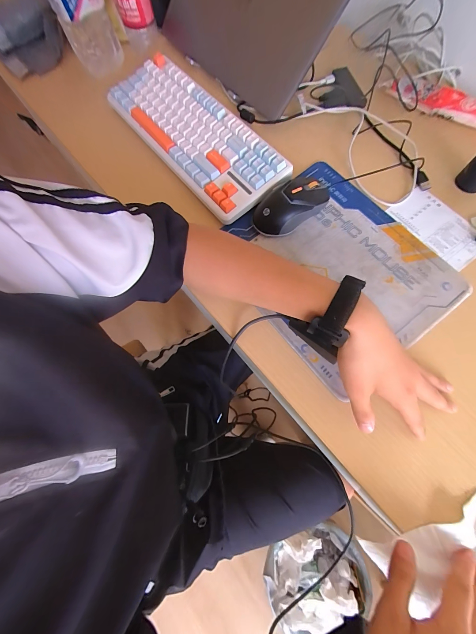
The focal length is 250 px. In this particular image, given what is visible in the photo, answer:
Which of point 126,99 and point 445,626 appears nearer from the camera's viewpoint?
point 445,626

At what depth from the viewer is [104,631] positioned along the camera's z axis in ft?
0.579

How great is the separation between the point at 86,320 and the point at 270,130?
44.2 cm

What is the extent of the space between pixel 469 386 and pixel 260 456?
359mm

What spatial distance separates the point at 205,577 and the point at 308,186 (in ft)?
4.206

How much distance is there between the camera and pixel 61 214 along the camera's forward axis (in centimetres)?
21.3

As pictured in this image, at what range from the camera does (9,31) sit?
556mm

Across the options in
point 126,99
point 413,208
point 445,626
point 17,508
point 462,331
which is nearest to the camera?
point 17,508

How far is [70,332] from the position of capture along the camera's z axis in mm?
226

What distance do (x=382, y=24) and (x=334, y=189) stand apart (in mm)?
388

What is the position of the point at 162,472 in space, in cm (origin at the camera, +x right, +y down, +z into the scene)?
(-9.2, 19.0, 30.7)

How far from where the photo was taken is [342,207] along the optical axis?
1.270 ft

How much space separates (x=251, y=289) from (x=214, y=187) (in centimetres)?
20.4

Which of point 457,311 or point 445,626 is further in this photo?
point 457,311

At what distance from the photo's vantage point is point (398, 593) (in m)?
0.226

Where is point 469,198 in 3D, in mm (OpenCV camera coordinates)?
(377, -193, 411)

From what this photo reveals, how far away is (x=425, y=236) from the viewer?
367mm

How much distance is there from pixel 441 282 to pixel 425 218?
10.7cm

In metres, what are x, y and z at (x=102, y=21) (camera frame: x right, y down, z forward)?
(-0.265, -0.579, 0.493)

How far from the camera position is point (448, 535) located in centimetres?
25.6

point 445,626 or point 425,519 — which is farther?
point 425,519

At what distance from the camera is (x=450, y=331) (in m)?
0.327

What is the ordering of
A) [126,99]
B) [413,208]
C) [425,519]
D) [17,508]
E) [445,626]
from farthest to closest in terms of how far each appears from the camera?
[126,99] → [413,208] → [425,519] → [445,626] → [17,508]
